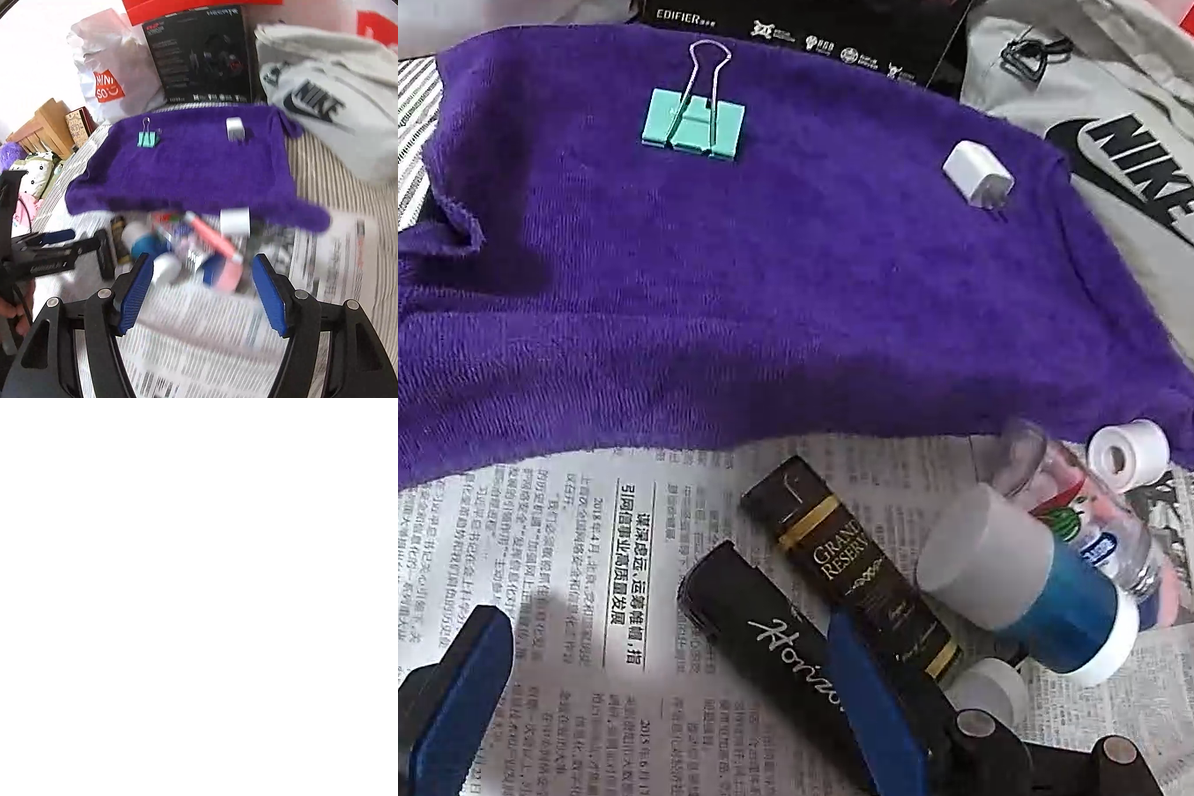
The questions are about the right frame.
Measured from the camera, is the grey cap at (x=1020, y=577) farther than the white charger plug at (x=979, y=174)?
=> no
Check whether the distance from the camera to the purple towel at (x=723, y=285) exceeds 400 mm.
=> no
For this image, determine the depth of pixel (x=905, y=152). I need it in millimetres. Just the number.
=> 286
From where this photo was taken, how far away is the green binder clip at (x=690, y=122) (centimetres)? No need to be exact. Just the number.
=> 21
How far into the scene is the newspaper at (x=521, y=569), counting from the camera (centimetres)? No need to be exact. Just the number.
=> 12
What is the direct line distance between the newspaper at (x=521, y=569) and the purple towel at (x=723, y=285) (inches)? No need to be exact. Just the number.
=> 4
